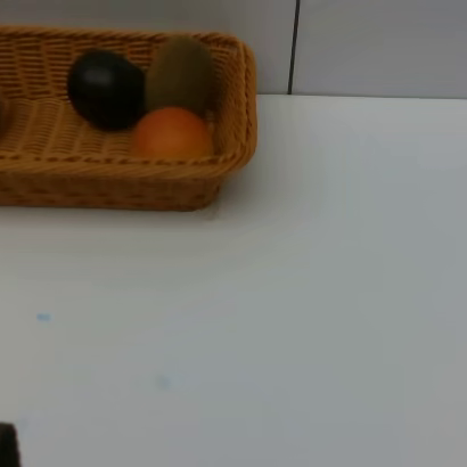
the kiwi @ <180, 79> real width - 60 mm.
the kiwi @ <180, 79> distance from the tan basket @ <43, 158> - 152 mm.
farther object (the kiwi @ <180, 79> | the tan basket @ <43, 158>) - The kiwi.
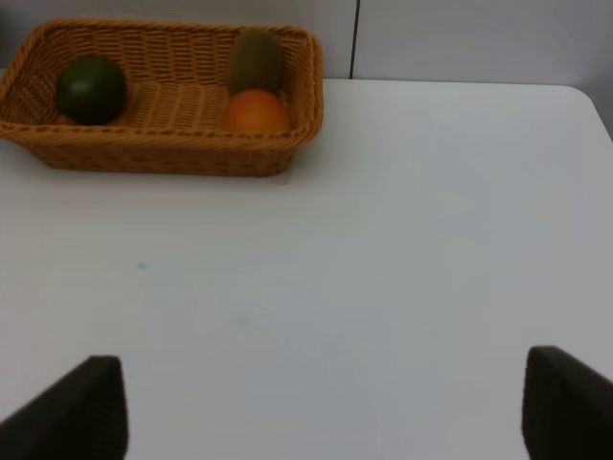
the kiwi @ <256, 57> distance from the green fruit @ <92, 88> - 163 mm.
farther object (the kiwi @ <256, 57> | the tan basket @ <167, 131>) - The kiwi.
